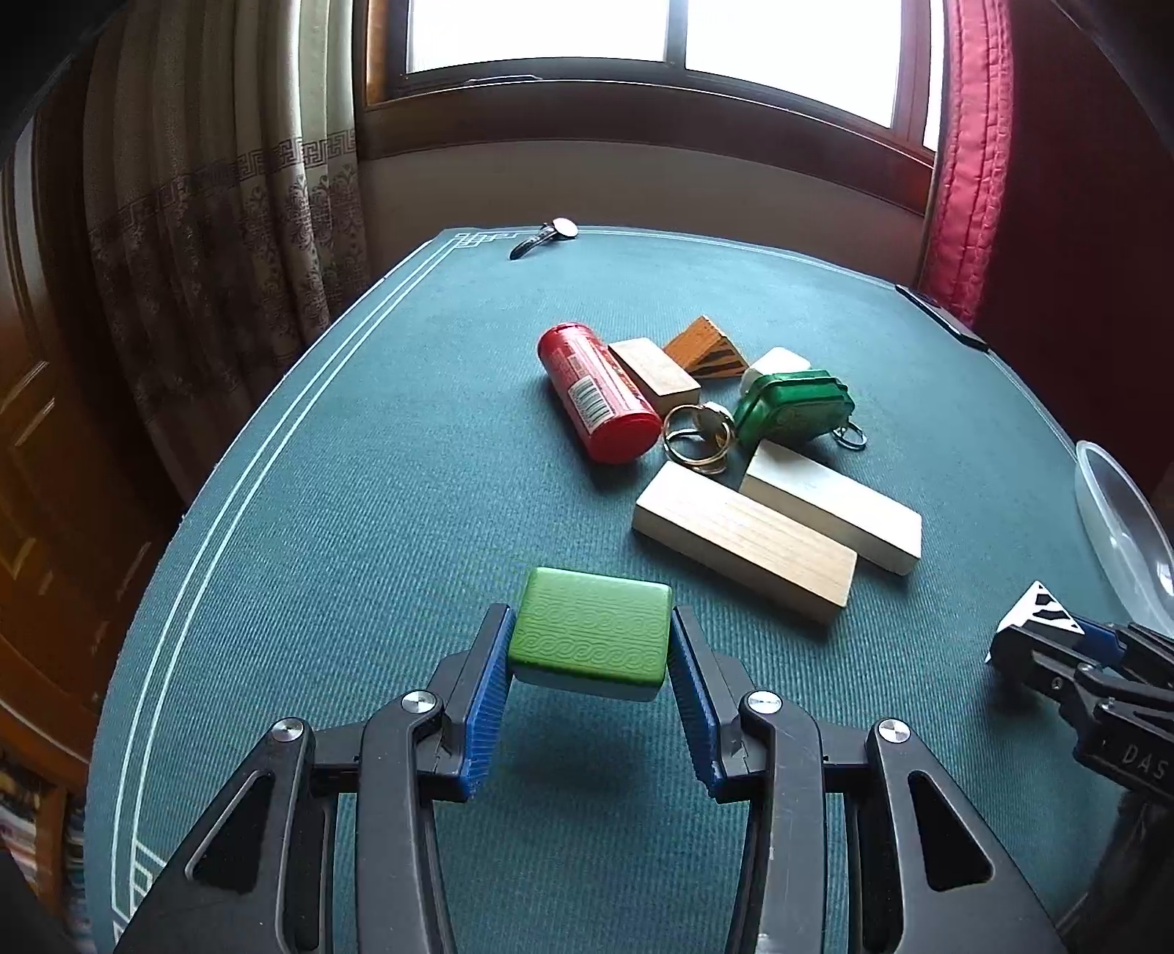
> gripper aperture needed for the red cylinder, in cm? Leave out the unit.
3.2
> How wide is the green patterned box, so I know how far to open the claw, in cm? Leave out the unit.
3.7
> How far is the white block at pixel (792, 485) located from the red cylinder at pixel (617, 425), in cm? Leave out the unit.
7.9
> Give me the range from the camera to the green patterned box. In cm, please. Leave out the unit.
10.4
